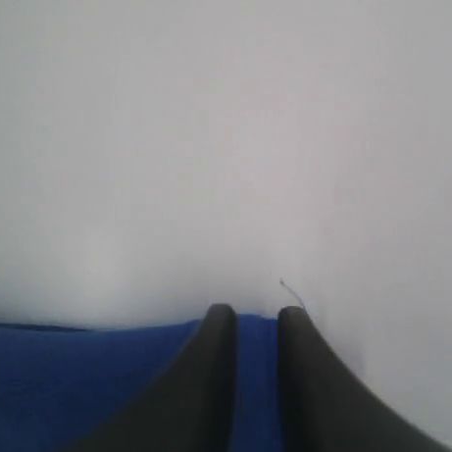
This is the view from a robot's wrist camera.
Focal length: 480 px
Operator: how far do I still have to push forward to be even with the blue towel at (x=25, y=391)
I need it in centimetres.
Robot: 3.0 centimetres
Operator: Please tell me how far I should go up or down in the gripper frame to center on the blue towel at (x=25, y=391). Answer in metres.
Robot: Down 0.039 metres
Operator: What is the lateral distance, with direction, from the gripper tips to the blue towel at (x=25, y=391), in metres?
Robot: Left 0.075 metres
